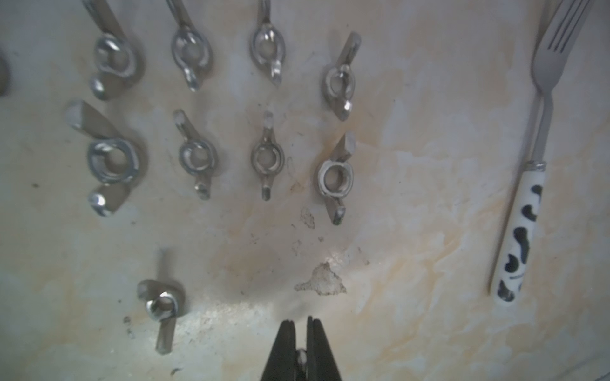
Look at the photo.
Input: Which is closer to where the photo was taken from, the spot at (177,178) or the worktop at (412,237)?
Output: the spot at (177,178)
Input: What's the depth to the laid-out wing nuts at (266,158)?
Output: 0.102 m
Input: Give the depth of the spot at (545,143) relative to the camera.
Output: 0.130 m
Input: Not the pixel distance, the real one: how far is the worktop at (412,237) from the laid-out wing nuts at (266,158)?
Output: 0.094 m
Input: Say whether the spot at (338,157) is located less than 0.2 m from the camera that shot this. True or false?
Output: true
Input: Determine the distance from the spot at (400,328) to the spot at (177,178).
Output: 0.150 m
